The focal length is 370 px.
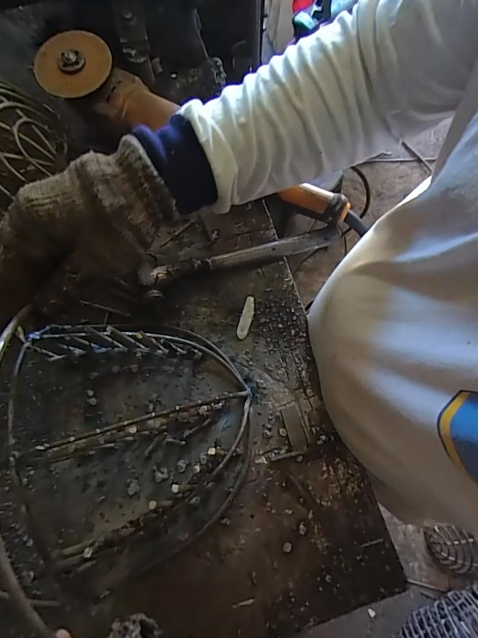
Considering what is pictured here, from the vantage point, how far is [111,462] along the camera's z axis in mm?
370

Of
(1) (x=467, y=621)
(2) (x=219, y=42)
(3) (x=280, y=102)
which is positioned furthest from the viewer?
(2) (x=219, y=42)

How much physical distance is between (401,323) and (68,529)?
0.350 meters

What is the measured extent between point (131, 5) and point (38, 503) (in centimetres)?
58.3

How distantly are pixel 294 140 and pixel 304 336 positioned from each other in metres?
0.199

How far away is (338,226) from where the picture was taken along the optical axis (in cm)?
42.0

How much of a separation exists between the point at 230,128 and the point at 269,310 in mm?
199

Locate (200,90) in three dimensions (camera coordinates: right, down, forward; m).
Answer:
(-0.051, -0.311, 0.501)

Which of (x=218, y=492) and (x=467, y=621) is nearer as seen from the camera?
(x=218, y=492)

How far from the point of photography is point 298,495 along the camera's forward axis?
0.355 m

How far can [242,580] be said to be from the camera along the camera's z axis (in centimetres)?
33.2

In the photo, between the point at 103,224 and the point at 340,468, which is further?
the point at 340,468

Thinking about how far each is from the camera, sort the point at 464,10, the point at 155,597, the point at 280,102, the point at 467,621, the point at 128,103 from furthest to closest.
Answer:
the point at 467,621, the point at 128,103, the point at 155,597, the point at 280,102, the point at 464,10

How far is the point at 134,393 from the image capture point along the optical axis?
1.297 ft

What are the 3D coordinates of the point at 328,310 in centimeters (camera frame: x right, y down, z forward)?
(8.4, -0.8, 34.0)

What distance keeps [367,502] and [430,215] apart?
269 mm

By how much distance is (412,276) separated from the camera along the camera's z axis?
251 mm

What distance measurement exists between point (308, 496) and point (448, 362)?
214mm

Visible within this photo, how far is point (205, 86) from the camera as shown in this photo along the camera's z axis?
0.495 m

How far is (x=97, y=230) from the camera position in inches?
9.89

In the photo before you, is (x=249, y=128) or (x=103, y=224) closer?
(x=103, y=224)

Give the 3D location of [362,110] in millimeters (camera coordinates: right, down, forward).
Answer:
(97, -162, 283)

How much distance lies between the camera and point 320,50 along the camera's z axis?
271mm
